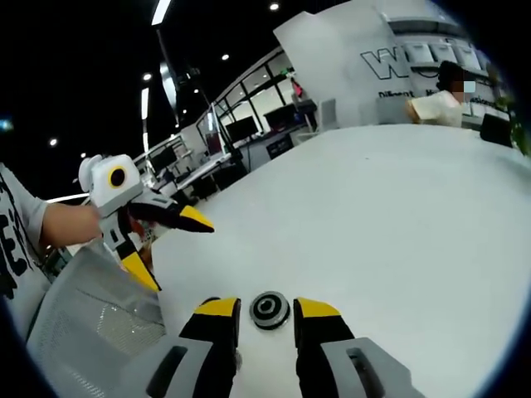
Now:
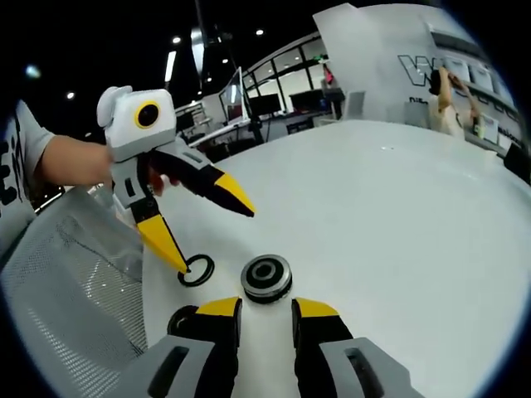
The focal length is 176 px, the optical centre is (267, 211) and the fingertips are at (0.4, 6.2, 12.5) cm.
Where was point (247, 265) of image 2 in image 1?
[253, 302]
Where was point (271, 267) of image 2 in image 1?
[272, 302]
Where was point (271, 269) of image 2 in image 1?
[272, 304]
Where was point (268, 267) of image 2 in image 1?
[269, 302]
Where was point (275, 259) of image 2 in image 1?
[275, 295]
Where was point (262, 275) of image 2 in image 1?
[265, 309]
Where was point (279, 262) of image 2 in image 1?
[277, 297]
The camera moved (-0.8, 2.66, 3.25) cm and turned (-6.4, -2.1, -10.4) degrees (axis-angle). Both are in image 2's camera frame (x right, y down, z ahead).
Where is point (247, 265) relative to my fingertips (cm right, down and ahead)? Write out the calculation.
Same point in image 1: (253, 302)
Lens distortion: too large to triangulate
Estimated depth ≈ 14.7 cm
Right of the camera ≈ -1.7 cm
Down from the camera ≈ 4.7 cm
Offset = (right, down, depth) - fingertips = (-1.7, 4.7, 14.7) - (0.4, 6.2, 12.5) = (-2.1, -1.5, 2.2) cm
Would closing now pinch that exact spot? no
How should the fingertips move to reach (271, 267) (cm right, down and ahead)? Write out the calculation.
Same point in image 1: (272, 302)
Lens distortion: too large to triangulate
Estimated depth ≈ 13.6 cm
Right of the camera = (x - centre x) * depth / focal length = (271 - 267) * 13.6 / 176 = 0.3 cm
Down from the camera = (y - centre y) * depth / focal length = (267 - 211) * 13.6 / 176 = 4.3 cm
Offset = (right, down, depth) - fingertips = (0.3, 4.3, 13.6) - (0.4, 6.2, 12.5) = (-0.1, -1.9, 1.1) cm
Would closing now pinch that exact spot? maybe
